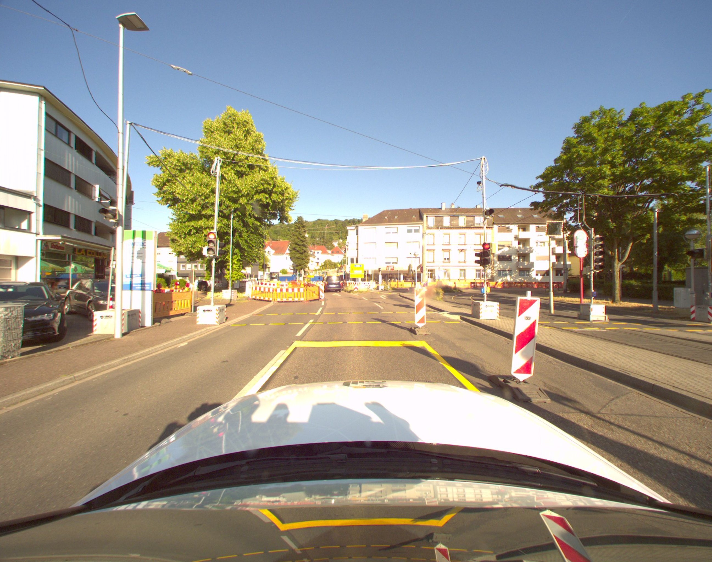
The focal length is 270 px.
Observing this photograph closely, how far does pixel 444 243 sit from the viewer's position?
5087 centimetres

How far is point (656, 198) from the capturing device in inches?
547

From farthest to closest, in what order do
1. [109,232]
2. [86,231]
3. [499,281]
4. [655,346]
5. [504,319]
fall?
[499,281]
[109,232]
[86,231]
[504,319]
[655,346]

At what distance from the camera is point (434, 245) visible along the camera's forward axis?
50.9 m

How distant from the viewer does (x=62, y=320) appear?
6.45 metres

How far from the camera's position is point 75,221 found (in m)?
17.9

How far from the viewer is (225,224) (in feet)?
60.5

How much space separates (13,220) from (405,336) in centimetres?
2214

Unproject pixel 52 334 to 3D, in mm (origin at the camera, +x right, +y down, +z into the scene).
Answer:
(-7001, 1223, 6037)

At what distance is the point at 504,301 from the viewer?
18952mm

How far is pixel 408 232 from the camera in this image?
5630cm

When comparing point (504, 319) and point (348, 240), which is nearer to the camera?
point (504, 319)

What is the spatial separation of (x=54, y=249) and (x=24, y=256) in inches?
62.7

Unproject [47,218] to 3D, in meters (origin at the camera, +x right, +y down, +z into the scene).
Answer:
(-18.95, -3.66, 16.11)

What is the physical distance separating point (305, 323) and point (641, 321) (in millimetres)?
12997

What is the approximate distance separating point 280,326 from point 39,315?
5361mm

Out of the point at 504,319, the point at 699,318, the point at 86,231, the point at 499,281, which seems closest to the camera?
the point at 504,319

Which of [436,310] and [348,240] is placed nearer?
[436,310]

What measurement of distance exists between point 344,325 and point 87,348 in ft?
20.4

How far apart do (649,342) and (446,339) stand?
5.01 m

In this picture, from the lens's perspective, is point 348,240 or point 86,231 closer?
point 86,231

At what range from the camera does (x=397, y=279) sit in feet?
185

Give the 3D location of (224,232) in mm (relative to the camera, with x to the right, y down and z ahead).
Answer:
(-10198, -3482, 19825)
